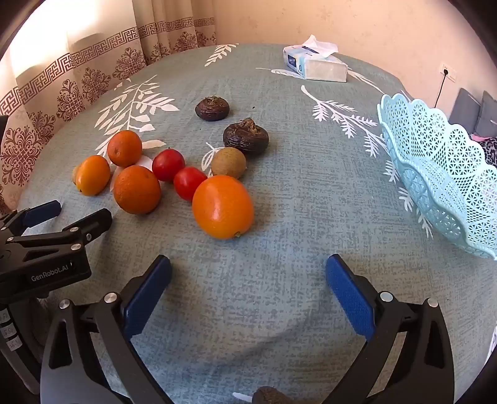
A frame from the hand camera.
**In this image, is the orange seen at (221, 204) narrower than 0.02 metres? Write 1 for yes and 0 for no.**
0

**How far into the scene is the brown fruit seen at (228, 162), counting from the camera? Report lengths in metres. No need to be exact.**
~0.14 metres

